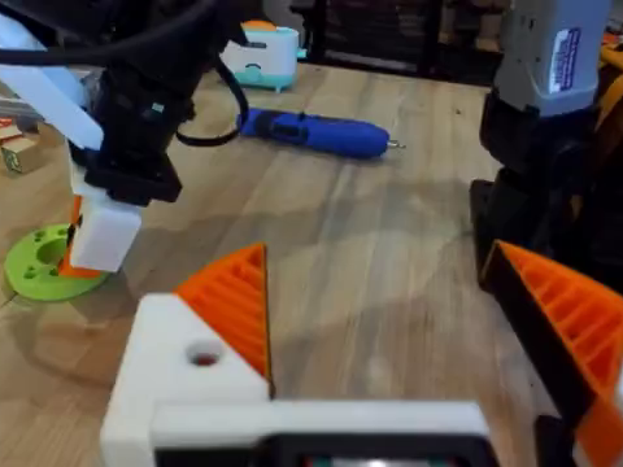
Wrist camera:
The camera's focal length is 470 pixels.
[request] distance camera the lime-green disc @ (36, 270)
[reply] 37.4 cm
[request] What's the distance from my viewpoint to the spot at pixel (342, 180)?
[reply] 58.0 cm
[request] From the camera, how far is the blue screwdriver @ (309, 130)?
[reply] 60.6 cm
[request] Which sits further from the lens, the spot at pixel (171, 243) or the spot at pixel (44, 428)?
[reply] the spot at pixel (171, 243)
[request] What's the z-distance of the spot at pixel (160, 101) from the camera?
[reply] 29.4 cm
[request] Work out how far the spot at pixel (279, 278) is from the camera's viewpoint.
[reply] 42.6 cm
